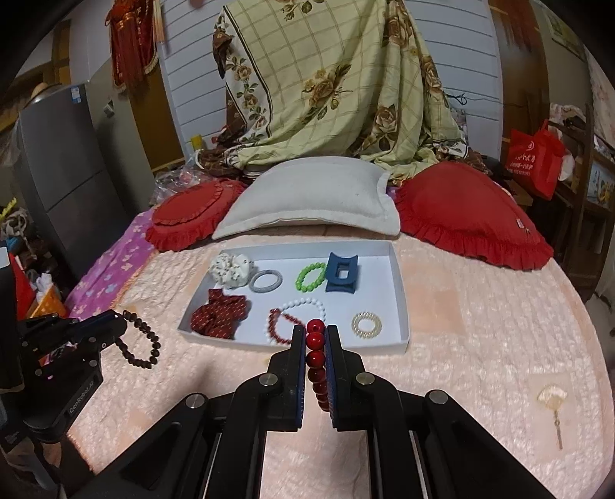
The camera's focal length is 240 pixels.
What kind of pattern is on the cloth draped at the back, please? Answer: Checks with brown flowers
Measure how much further back the pillow at pixel (x=308, y=196) is relative to the spot at (x=242, y=343). A rough figure will do. Answer: The extra depth of the pillow at pixel (x=308, y=196) over the spot at (x=242, y=343) is 16 cm.
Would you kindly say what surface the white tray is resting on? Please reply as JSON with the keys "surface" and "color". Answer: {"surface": "bed cover", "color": "pale peach"}
Tell me how far into the scene the tray at pixel (x=399, y=304) sits, measured from the camera. A rough figure will do. Answer: From where the picture was taken, the tray at pixel (x=399, y=304) is about 33 cm away.
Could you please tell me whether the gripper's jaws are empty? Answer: No, they hold red beads.
Estimate depth: the cushion at pixel (x=469, y=207). A rough figure will do. Answer: The cushion at pixel (x=469, y=207) is at a depth of 39 cm.
